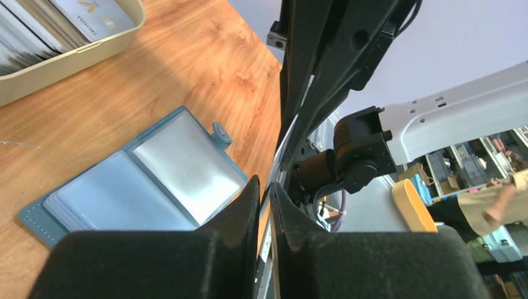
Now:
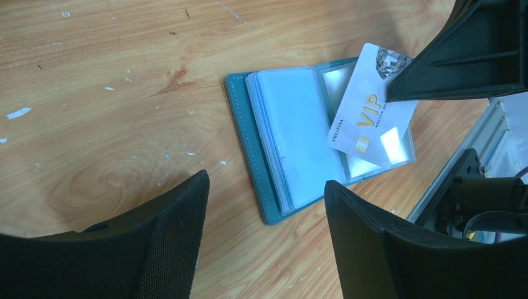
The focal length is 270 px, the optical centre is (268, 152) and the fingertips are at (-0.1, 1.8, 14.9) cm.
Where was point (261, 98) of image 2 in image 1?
[73, 213]
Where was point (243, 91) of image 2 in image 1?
[46, 217]
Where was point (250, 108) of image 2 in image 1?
[64, 228]
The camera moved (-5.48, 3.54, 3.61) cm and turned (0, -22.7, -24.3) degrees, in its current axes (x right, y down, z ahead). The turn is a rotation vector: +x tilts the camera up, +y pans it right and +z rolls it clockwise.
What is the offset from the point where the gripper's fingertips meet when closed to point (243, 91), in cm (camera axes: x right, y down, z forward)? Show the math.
Match in image 1: (46, 217)
Lens distortion: small
Without the rotation = (46, 217) rotated by (0, 22.7, 24.3) degrees = (180, 146)
Shift in x = 180 - 243 = -63 px
Pixels from centre = 180 - 268 = -88 px
Depth = (focal length * move right - pixels from centre * move ahead) / shift = (270 * (-5.48) - (-88) * 3.61) / (-63) = (-1479.6 - (-317.68)) / (-63) = -1161.92 / (-63) = 18.4 cm
Right of the camera = (x - centre x) * depth / focal length = (243 - 268) * 18.4 / 270 = -1.7 cm
Down from the camera = (y - centre y) * depth / focal length = (91 - 152) * 18.4 / 270 = -4.2 cm
From the fingertips = (right, down, depth) - fingertips = (-1.7, -4.2, 18.4) - (-0.1, 1.8, 14.9) = (-1.6, -6.0, 3.5) cm
Between the fingers? no
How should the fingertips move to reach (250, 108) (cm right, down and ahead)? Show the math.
Match in image 1: (64, 228)
Lens distortion: small
Without the rotation = (64, 228) rotated by (0, 22.7, 24.3) degrees = (187, 160)
Shift in x = 187 - 250 = -63 px
Pixels from centre = 187 - 268 = -81 px
Depth = (focal length * move right - pixels from centre * move ahead) / shift = (270 * (-5.48) - (-81) * 3.61) / (-63) = (-1479.6 - (-292.41)) / (-63) = -1187.19 / (-63) = 18.8 cm
Right of the camera = (x - centre x) * depth / focal length = (250 - 268) * 18.8 / 270 = -1.3 cm
Down from the camera = (y - centre y) * depth / focal length = (108 - 152) * 18.8 / 270 = -3.1 cm
From the fingertips = (right, down, depth) - fingertips = (-1.3, -3.1, 18.8) - (-0.1, 1.8, 14.9) = (-1.2, -4.9, 3.9) cm
Between the fingers? no
